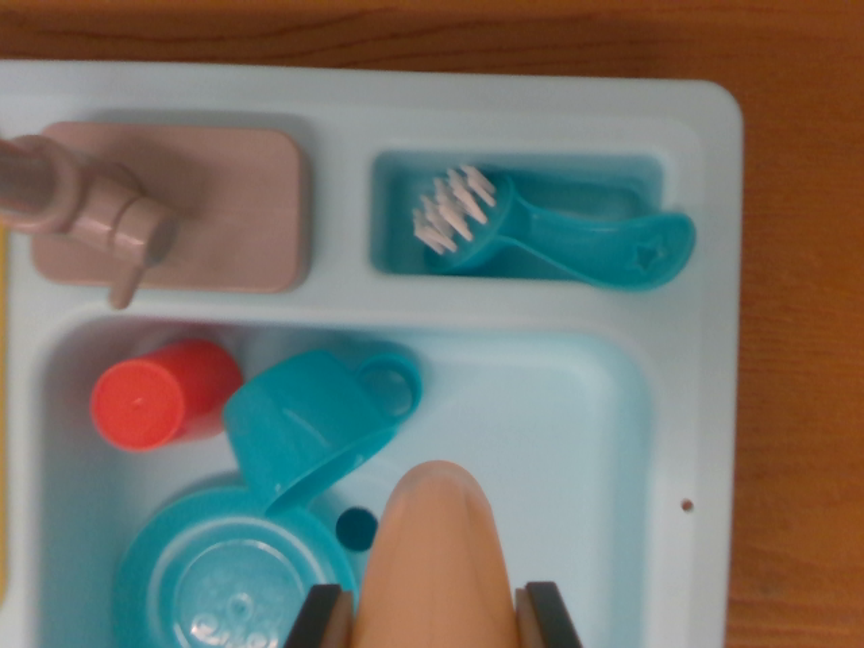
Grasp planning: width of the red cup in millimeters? 32 mm.
